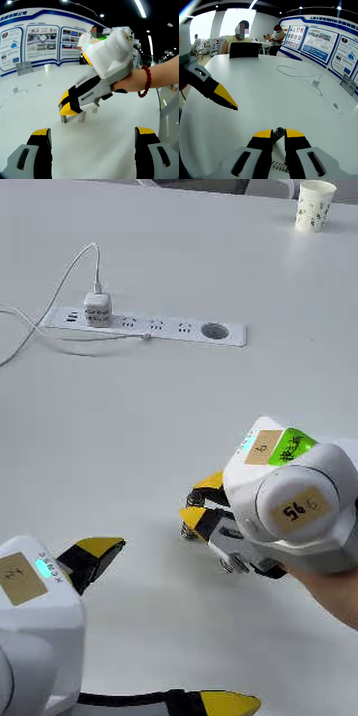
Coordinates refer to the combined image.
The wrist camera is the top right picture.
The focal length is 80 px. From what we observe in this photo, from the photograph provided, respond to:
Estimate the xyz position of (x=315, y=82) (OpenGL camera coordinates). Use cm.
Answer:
(24.9, 3.7, -36.3)

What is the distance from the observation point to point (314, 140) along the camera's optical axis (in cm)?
13.9

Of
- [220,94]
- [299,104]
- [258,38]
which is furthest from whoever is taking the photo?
[258,38]

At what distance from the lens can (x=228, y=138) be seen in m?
0.119

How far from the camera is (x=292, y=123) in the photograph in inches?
6.96

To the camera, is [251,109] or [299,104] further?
[299,104]

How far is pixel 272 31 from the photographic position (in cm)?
366.8

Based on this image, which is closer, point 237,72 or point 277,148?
point 277,148

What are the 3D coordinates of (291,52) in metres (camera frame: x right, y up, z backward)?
(0.920, 1.536, -2.892)

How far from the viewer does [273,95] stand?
0.254 metres

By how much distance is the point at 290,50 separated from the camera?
9.650 ft

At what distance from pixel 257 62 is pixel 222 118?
413 millimetres

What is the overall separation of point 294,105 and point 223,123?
0.683ft

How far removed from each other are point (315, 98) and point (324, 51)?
85.68 inches

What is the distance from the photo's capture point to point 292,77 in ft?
1.328

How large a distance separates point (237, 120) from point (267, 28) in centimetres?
485.9

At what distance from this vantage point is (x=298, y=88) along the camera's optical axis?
1.049ft

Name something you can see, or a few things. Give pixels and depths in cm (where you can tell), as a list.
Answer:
- loose spring [279, 166]
- small upright spring [278, 132]: 9.9 cm
